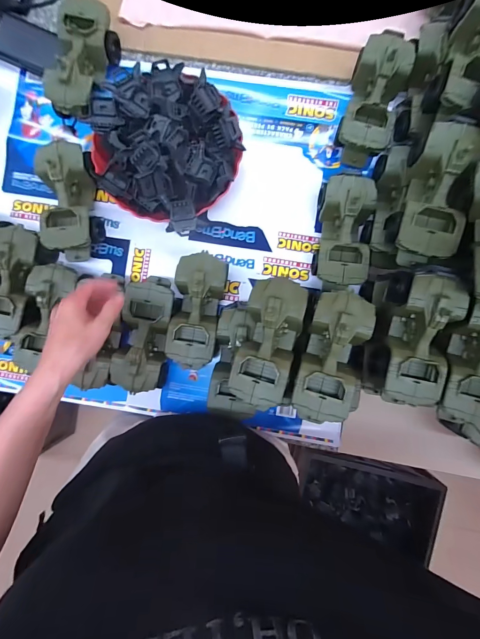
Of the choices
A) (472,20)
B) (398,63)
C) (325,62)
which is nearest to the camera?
(472,20)

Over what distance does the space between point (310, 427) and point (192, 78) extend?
0.807m

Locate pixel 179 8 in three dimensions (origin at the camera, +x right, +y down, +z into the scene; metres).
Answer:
(-0.107, -0.554, 0.542)

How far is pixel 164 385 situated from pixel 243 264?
0.862 feet

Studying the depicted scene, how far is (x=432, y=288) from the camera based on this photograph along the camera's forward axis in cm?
39.4

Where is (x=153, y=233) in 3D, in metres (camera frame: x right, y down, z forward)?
(-0.155, -0.155, 0.549)

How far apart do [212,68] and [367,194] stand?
1.189ft

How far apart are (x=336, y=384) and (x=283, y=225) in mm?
289

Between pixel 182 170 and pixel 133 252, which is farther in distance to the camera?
pixel 133 252

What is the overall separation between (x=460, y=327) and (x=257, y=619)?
437mm

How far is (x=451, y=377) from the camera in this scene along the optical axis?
410 millimetres

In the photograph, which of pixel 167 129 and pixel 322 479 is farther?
pixel 322 479

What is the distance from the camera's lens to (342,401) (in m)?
0.406

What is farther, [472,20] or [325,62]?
[325,62]

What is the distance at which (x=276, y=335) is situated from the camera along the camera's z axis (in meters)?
0.429

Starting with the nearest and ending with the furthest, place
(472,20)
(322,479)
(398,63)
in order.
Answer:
(472,20)
(398,63)
(322,479)

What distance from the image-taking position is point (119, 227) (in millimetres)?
556

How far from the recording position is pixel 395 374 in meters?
0.405

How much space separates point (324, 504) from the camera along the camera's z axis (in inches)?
40.29

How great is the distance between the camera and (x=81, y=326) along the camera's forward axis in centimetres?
33.7

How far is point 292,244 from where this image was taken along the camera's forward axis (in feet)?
1.788

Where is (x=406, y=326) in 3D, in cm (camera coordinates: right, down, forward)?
(23.7, 1.0, 43.1)

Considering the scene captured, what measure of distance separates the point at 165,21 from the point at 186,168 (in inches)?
12.22
